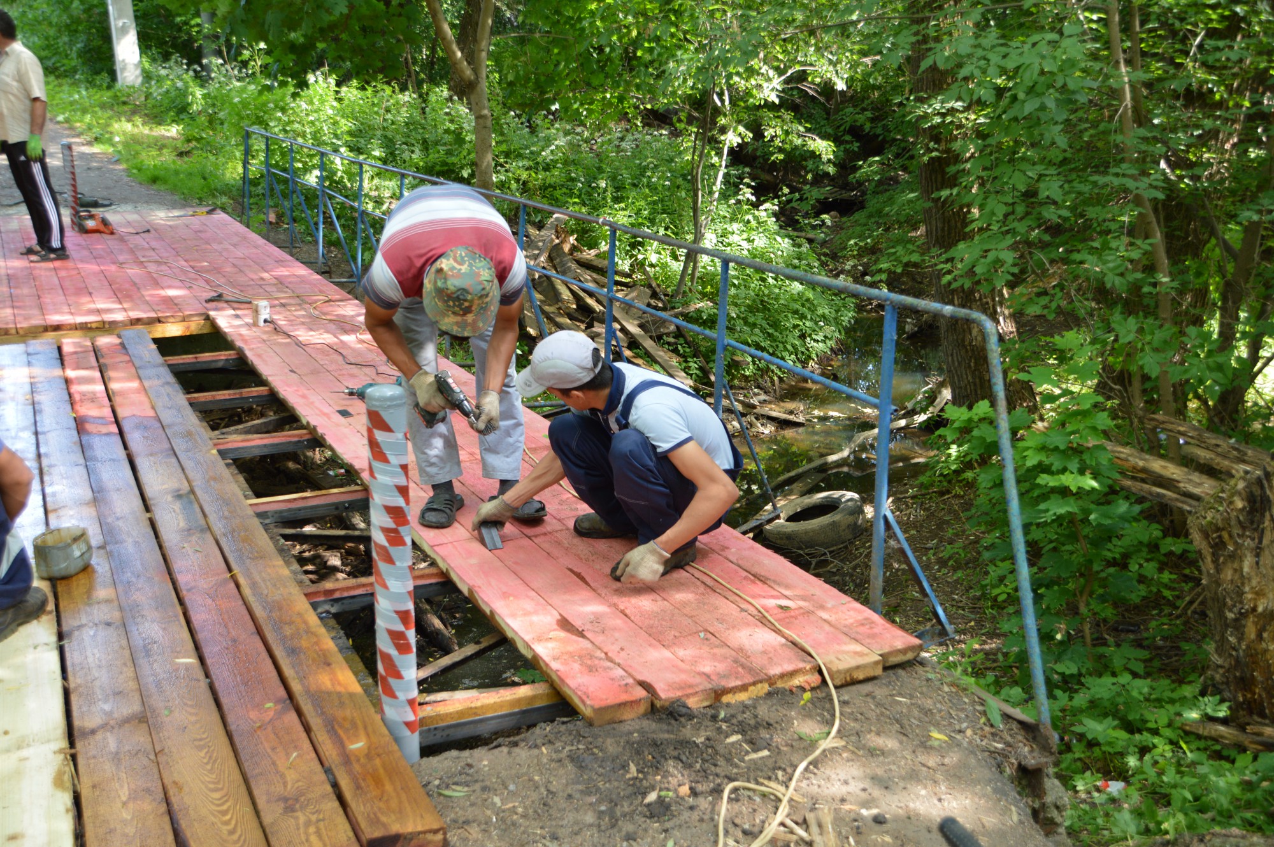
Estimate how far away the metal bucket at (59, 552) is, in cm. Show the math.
Opposite edges: (34, 552), (92, 552)
Physical span ≈ 20.5 cm
Apparent span = 92 - 34 = 58 px
Focal length ≈ 940 px
Distance from the camera = focal length * physical span / apparent span = 940 * 20.5 / 58 = 332.2 cm
